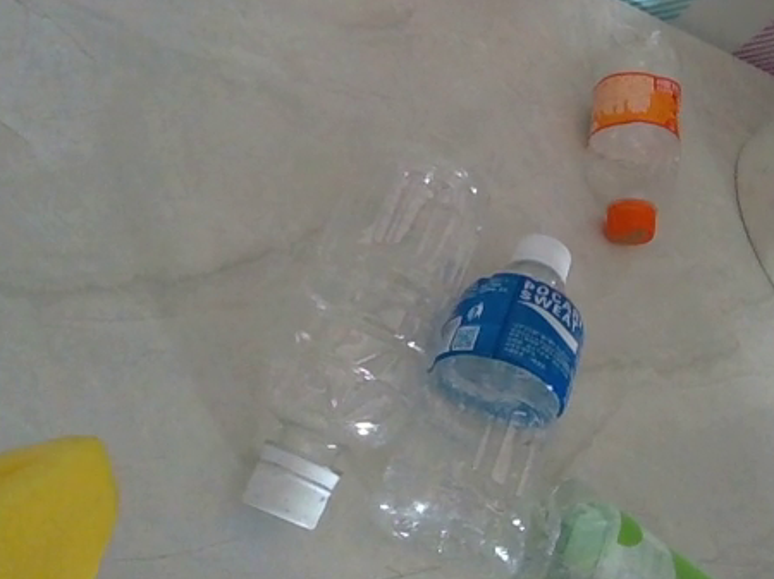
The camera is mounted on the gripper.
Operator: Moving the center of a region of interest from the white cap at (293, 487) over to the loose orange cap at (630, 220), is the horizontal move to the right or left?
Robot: right
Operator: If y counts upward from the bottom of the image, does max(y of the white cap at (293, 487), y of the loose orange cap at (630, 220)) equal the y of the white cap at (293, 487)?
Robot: no
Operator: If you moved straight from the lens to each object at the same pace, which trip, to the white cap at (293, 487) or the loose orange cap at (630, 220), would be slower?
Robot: the loose orange cap
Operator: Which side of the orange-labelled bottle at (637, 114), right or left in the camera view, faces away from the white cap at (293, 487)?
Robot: right
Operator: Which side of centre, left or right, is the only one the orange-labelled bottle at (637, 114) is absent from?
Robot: left
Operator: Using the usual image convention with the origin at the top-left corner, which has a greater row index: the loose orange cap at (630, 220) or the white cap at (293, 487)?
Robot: the white cap
